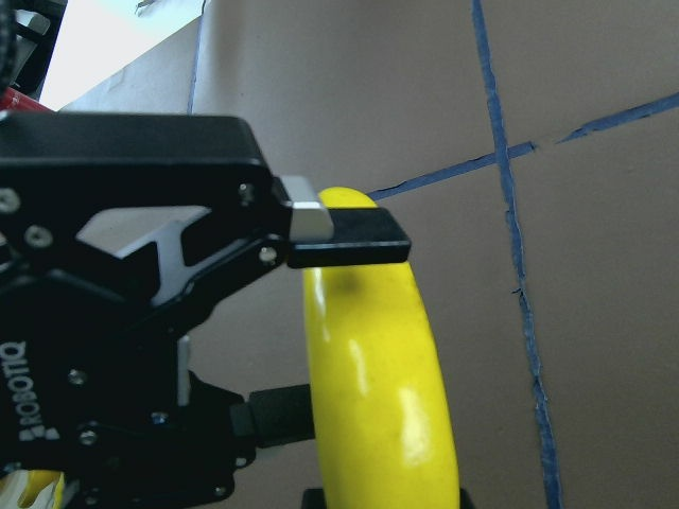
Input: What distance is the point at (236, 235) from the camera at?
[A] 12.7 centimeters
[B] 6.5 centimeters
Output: [A] 12.7 centimeters
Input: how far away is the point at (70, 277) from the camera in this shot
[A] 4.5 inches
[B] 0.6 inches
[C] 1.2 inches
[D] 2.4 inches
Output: [A] 4.5 inches
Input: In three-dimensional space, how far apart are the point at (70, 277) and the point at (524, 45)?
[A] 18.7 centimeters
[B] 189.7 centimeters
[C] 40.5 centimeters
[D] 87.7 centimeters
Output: [C] 40.5 centimeters
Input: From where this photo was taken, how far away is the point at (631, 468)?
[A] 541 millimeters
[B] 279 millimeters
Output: [B] 279 millimeters
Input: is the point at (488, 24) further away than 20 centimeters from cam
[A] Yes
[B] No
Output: [A] Yes
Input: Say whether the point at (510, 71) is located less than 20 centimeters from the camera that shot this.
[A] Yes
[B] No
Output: [B] No
